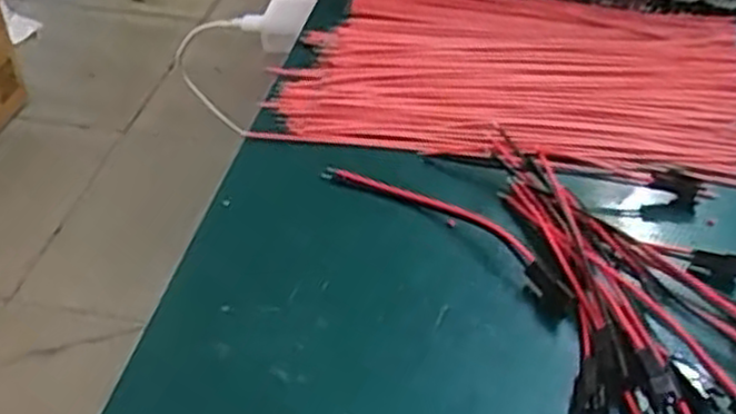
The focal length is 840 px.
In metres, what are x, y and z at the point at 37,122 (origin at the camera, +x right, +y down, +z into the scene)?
(-0.571, -0.145, 1.469)

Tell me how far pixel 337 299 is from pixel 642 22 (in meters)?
0.215

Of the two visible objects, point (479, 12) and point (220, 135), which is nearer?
point (479, 12)

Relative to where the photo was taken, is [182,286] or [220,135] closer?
[182,286]

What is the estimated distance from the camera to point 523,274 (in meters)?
0.271

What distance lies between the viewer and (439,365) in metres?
0.248

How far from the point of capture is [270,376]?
0.792 ft

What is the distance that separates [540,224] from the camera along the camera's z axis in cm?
28.4

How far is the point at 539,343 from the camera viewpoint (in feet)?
0.848

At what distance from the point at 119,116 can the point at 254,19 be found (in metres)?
1.032

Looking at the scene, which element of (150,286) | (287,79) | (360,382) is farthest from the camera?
(150,286)

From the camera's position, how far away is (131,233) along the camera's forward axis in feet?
4.381

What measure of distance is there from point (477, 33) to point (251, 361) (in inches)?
7.28

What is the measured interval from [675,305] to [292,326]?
12.0 centimetres

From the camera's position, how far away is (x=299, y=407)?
0.770 ft

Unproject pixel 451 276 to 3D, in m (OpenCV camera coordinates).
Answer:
(0.027, 0.023, 0.273)

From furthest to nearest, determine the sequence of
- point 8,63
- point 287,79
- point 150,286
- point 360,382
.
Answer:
point 8,63
point 150,286
point 287,79
point 360,382

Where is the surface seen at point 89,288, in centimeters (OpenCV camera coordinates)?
(-41.3, 12.1, 126.0)

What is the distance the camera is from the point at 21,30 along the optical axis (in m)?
1.629

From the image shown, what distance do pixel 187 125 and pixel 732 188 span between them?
3.945ft

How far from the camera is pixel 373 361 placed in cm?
24.7

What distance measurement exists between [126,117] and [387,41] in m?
1.198

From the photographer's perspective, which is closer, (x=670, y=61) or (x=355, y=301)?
(x=355, y=301)
